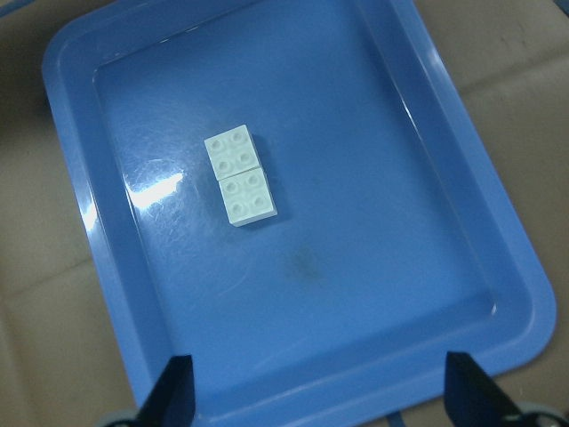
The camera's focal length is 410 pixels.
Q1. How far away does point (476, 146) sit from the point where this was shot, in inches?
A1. 10.2 in

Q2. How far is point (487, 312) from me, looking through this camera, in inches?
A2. 10.6 in

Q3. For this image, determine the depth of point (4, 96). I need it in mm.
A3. 345 mm

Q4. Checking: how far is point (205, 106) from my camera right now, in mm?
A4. 320 mm

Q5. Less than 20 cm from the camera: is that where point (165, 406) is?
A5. yes

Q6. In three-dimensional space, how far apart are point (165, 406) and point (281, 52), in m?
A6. 0.274 m

